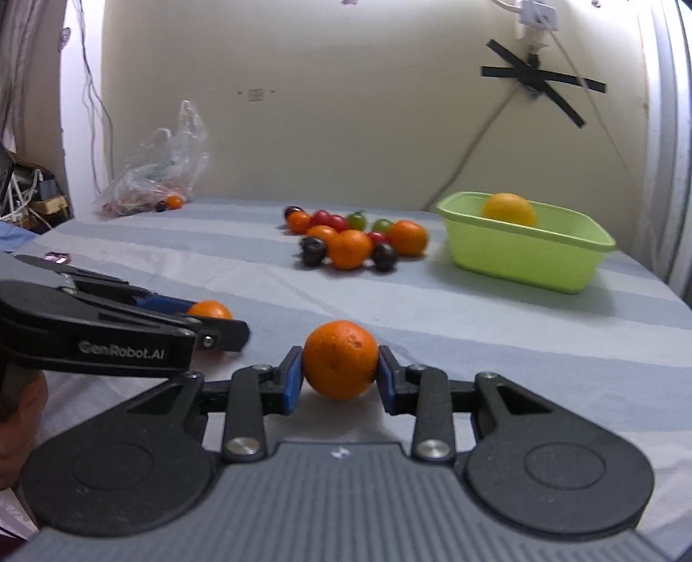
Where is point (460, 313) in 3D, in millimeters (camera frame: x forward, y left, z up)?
(213, -89, -27)

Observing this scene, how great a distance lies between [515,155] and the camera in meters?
0.447

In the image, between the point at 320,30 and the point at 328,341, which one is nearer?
the point at 328,341

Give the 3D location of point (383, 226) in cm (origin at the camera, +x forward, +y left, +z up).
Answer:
(33.4, -5.1, 5.1)

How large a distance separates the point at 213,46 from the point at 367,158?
425 mm

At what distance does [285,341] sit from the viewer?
19.4 cm

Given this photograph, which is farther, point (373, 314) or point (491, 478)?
point (373, 314)

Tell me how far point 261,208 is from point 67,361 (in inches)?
18.88

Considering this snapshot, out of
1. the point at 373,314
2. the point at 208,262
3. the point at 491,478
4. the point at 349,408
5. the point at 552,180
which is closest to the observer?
the point at 491,478

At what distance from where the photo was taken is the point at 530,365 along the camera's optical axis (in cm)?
15.8

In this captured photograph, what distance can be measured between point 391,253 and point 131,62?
86.4 cm

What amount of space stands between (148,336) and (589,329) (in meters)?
0.271

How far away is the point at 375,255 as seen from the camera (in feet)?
0.907

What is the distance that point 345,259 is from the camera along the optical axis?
272 mm

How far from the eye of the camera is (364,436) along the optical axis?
129mm

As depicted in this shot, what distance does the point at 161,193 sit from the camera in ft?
1.839

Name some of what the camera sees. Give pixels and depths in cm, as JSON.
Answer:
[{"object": "striped cloth", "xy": [476, 329], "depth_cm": 19.5}]

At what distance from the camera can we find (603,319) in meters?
0.189
